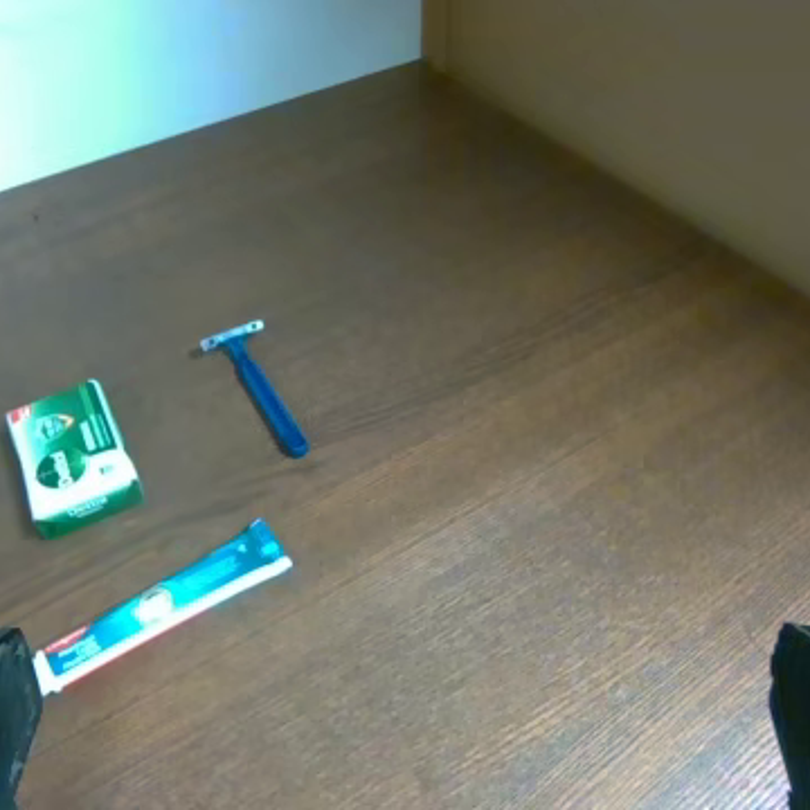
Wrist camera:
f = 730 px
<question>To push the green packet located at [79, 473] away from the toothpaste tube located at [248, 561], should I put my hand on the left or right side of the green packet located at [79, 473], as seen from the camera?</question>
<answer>Right</answer>
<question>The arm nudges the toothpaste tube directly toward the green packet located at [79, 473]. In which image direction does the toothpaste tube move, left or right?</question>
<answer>Left</answer>
